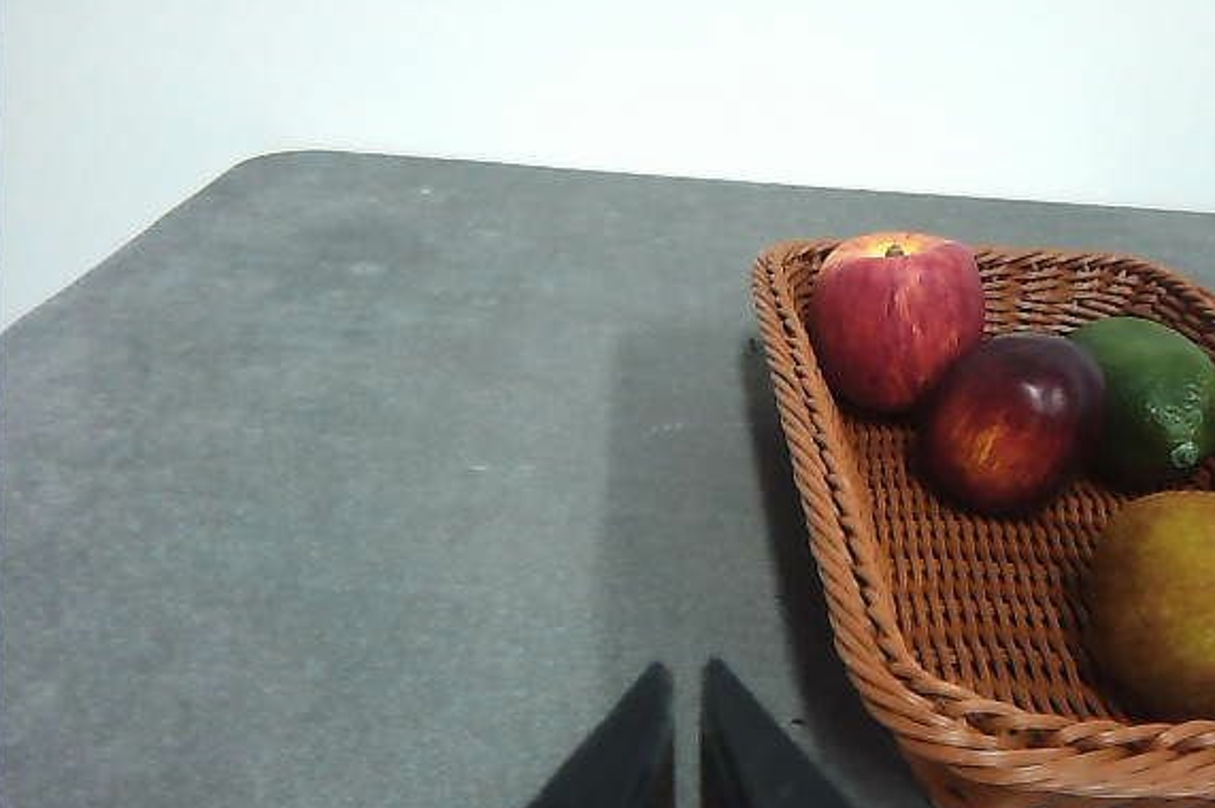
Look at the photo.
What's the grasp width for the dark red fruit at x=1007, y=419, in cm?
6.9 centimetres
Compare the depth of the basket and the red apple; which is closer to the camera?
the basket
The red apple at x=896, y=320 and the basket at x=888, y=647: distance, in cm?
18.3 centimetres
